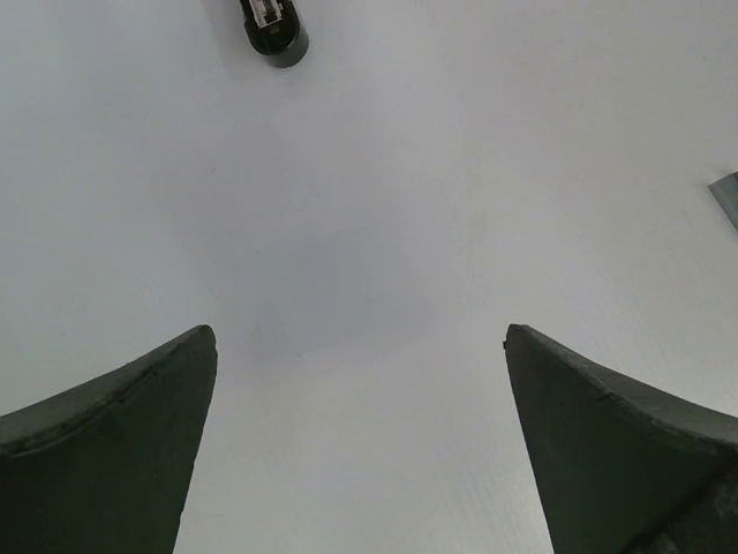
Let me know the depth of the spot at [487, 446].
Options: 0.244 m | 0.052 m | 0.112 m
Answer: 0.244 m
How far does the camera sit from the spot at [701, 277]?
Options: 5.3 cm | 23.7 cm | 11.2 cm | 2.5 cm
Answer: 23.7 cm
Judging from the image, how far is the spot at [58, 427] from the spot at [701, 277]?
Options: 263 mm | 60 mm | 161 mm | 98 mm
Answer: 263 mm
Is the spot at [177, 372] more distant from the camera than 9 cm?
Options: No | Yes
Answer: Yes
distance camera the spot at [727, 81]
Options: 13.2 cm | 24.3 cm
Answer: 24.3 cm
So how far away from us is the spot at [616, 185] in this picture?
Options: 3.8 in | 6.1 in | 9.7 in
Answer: 9.7 in
